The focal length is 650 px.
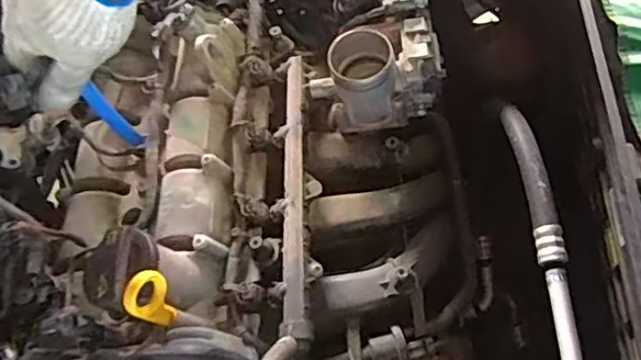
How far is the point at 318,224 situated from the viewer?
2.126ft

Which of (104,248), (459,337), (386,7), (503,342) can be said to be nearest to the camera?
(104,248)

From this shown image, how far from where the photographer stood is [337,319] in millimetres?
614

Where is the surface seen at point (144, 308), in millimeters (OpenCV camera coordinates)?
(-131, 96, 525)

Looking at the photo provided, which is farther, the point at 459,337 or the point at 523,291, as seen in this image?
the point at 523,291

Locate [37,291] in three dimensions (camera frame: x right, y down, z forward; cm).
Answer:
(-24.3, 9.5, 61.3)

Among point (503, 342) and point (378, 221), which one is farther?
point (503, 342)

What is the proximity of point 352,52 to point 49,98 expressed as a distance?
0.932 feet

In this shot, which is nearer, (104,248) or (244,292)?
(104,248)

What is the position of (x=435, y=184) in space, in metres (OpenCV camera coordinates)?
(0.123, 0.005, 0.687)

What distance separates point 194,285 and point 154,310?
0.063 meters

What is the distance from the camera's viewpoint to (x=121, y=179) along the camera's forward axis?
69.0 cm

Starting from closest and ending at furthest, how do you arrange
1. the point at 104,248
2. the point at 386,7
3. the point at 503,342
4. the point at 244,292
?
the point at 104,248 < the point at 244,292 < the point at 386,7 < the point at 503,342

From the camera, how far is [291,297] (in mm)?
582

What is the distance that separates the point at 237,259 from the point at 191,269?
1.80 inches

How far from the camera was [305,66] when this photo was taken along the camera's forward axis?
707 mm

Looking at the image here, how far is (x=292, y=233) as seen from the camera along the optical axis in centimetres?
61.6

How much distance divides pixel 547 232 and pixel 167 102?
41.2 cm

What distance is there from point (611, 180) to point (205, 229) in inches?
16.27

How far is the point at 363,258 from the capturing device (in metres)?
0.674

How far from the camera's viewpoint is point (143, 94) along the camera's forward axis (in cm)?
73.3

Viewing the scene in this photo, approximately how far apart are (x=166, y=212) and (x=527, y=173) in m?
0.347

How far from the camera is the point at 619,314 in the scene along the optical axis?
661 millimetres
